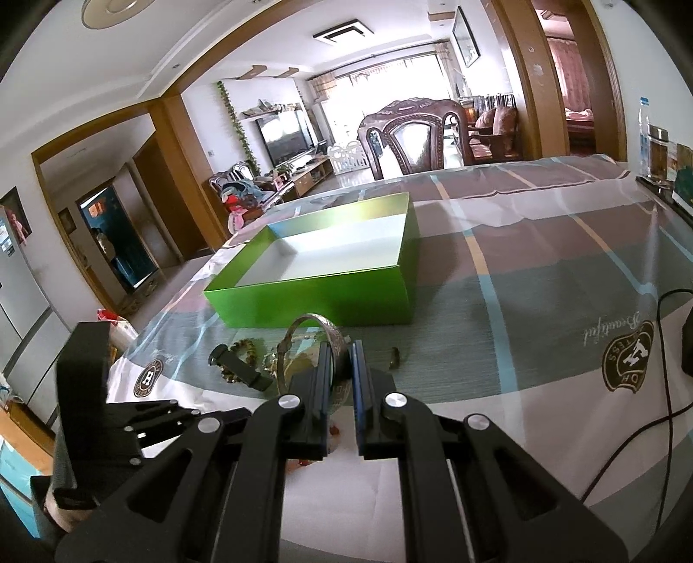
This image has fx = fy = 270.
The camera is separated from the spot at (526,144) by 1.7 m.
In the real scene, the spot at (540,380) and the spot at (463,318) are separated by 0.1 m, point to point.
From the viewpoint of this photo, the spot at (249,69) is 3.1 m away.
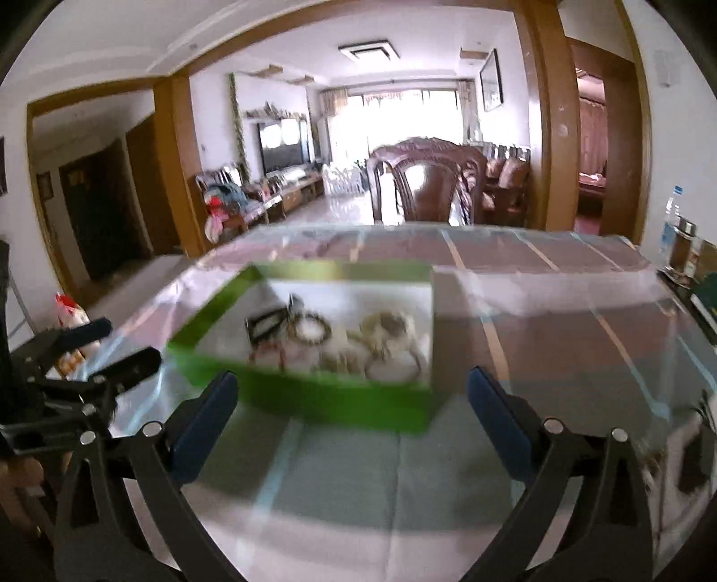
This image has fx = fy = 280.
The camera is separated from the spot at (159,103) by 2.0 m.
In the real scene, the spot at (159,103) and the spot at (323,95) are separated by 4.0 m, point to point.
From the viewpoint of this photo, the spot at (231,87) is 2.9 m away.
